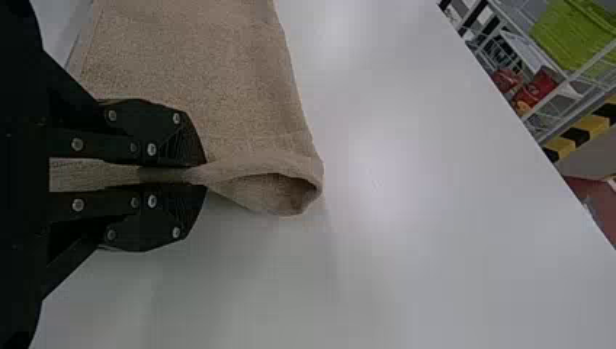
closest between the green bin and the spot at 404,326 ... The spot at 404,326
